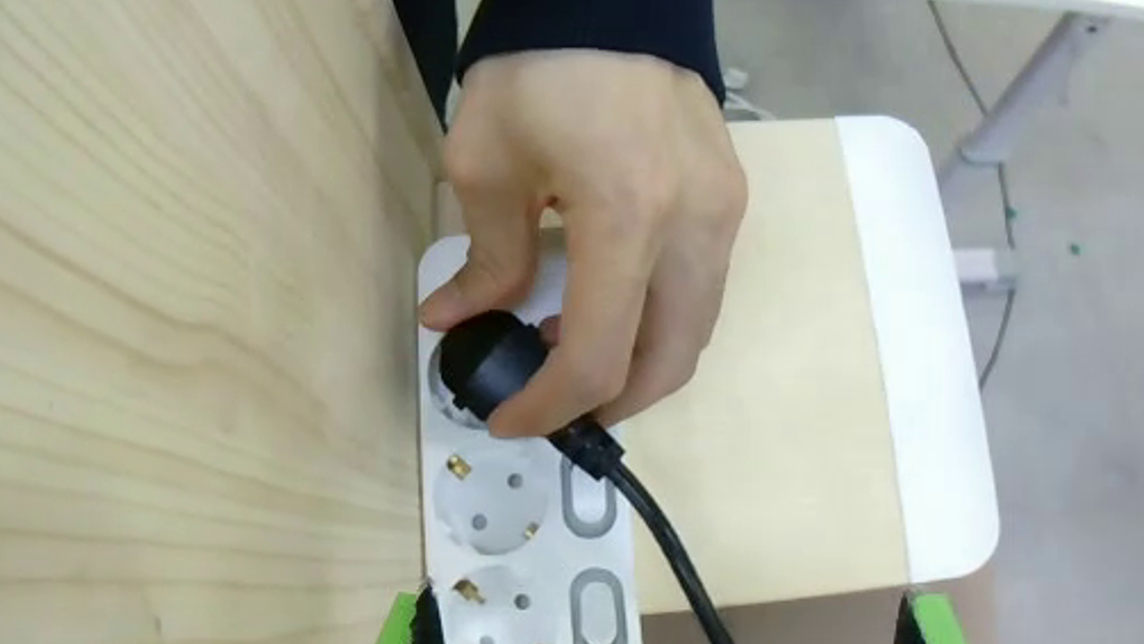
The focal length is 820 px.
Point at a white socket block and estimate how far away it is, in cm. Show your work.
Pixel: (531, 551)
Edges: (426, 544), (628, 523)
Size in the image = √((628 - 426)² + (544 - 523)²) = 203 px
Physical size ≈ 7.0 cm
Depth = focal length × physical size / size in the image = 820 × 7.0 / 203 = 28.3 cm
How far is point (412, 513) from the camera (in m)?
0.26
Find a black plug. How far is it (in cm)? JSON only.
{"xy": [490, 353], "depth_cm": 22.6}
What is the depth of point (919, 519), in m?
0.30
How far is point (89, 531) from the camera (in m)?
0.09
